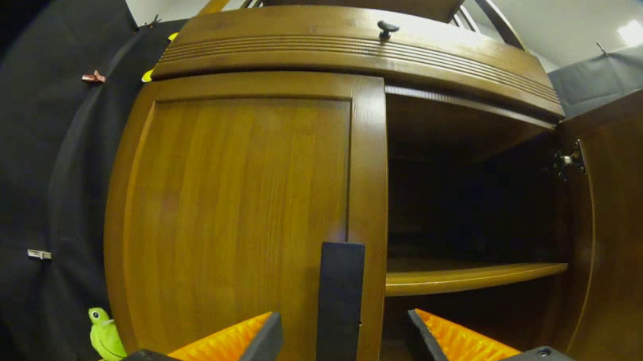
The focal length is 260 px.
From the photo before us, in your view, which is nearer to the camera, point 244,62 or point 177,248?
point 177,248

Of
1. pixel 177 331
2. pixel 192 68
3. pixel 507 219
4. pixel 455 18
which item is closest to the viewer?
pixel 177 331

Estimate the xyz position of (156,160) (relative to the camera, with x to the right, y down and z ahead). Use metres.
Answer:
(-0.169, -0.026, 0.222)

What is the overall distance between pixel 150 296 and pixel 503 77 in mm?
518

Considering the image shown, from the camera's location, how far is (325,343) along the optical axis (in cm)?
15.5

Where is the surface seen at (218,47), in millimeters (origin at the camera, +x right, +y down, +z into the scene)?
(-132, -193, 265)

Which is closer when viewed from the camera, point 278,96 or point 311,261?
point 311,261

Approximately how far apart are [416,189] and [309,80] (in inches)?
17.24

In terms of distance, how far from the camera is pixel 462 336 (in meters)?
0.089

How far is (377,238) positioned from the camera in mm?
211

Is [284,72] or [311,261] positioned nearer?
[311,261]

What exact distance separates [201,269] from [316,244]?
4.32 inches

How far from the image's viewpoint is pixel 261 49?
0.861 ft

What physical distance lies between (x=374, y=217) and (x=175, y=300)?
21.1 cm

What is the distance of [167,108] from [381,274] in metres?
0.292

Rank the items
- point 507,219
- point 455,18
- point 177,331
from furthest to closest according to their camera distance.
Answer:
point 455,18, point 507,219, point 177,331

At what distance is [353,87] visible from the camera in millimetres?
250

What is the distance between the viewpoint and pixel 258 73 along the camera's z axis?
0.250m

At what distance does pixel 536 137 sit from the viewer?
0.995ft

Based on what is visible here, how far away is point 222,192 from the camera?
0.718ft

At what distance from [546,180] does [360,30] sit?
36.6cm

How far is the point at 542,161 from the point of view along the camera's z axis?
11.39 inches

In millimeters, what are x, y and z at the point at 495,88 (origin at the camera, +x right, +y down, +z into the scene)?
(220, -141, 254)
